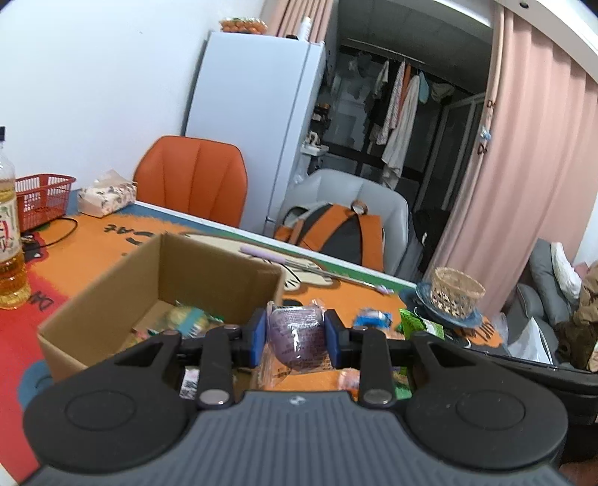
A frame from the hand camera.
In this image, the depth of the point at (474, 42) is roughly 154.7 cm.
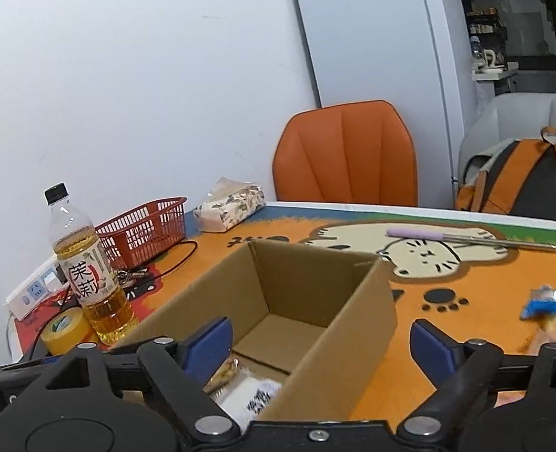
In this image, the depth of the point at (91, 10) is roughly 69.4 cm.
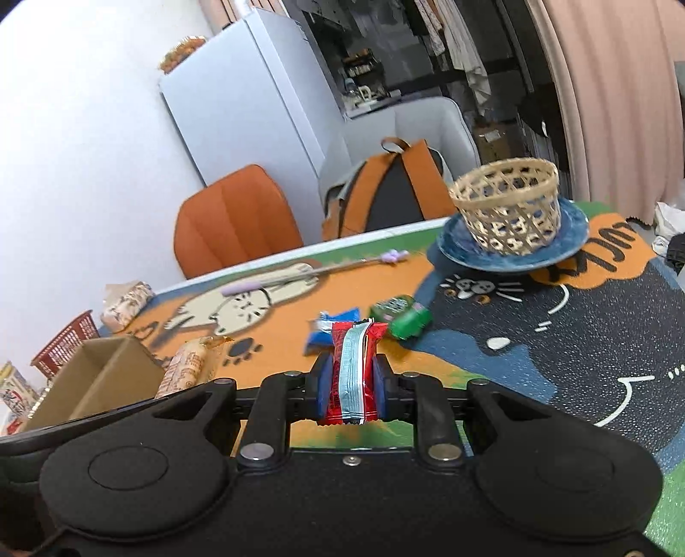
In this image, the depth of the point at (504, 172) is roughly 32.0 cm.
